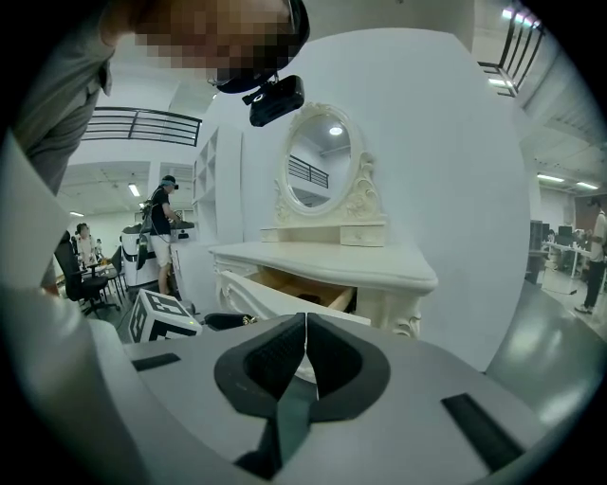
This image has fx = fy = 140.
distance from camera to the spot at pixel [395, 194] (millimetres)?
Around 537 millimetres.
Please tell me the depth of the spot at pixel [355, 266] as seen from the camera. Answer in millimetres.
Around 276 millimetres.
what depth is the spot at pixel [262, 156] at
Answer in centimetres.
Around 100.9 centimetres.
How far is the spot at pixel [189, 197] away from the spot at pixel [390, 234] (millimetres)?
Around 5033 millimetres.
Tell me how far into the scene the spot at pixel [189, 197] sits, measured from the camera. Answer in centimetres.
Around 351.4 centimetres.
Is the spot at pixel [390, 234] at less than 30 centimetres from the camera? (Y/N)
N.
